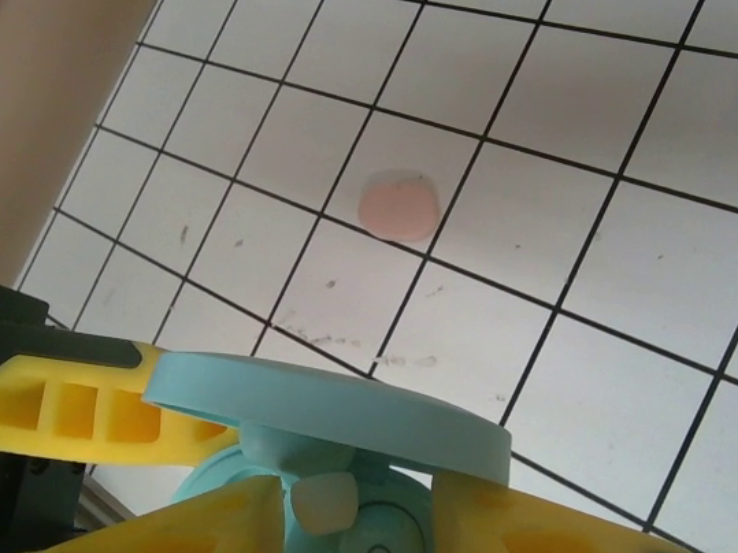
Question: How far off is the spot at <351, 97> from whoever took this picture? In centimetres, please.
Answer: 46.9 cm

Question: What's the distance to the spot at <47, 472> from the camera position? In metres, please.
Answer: 0.152 m

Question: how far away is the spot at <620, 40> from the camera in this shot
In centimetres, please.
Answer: 40.0 cm

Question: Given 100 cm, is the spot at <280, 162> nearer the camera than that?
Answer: Yes

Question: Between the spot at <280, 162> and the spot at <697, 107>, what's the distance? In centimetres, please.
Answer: 31.5 cm

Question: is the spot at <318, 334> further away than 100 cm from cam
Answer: No

